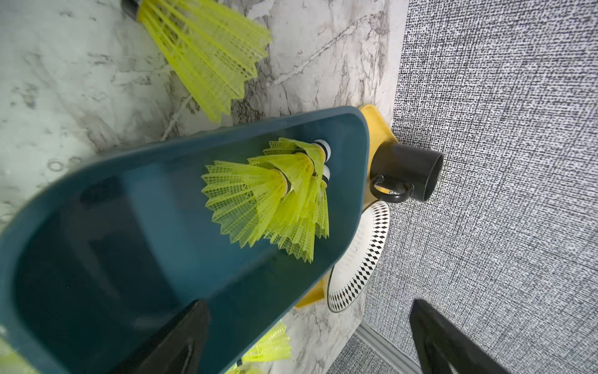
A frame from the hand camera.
Tell me where the neon yellow shuttlecock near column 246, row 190 is, measured from the fingertips: x, y, z in inches, camera axes x right, y down, z forward. -> (-1.7, -2.0, 2.3)
